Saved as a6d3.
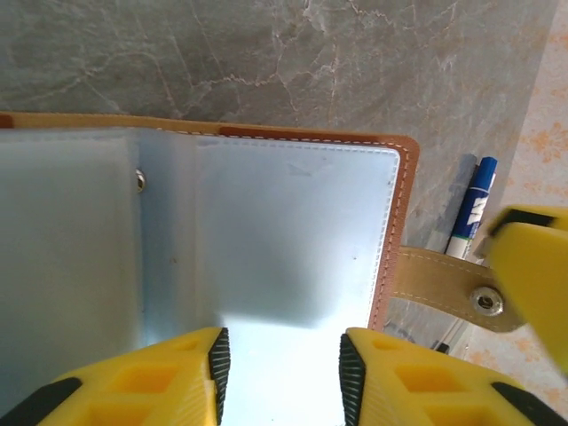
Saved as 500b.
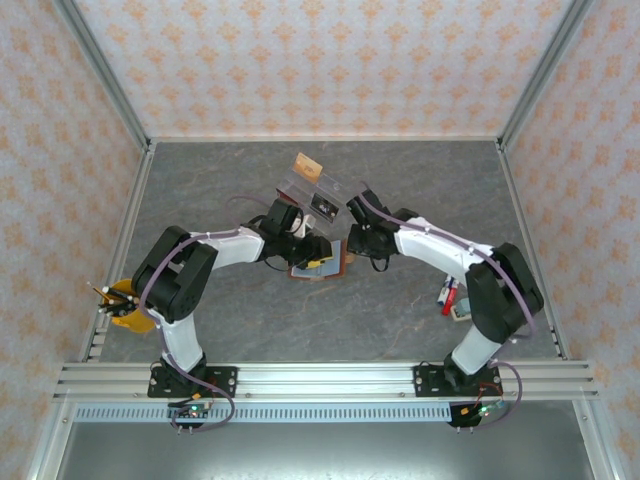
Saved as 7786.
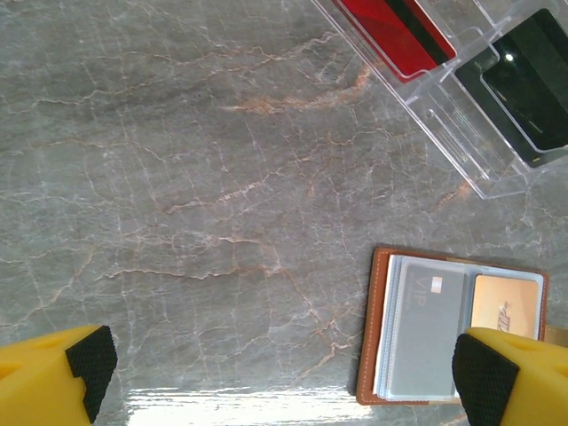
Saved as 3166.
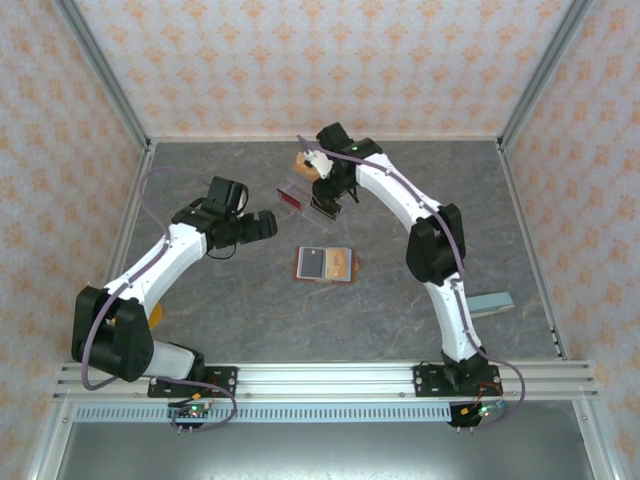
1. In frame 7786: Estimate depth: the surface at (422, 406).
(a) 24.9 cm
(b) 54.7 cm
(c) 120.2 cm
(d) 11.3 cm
a
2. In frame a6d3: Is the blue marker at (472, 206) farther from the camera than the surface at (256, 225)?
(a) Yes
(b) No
a
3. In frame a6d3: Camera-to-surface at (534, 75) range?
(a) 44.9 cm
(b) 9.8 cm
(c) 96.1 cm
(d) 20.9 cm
a
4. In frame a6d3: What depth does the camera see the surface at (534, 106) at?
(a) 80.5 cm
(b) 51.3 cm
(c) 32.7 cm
b
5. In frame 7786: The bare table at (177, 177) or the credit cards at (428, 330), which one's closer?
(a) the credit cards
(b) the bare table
b
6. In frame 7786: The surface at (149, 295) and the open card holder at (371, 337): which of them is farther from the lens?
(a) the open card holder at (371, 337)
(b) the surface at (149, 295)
a
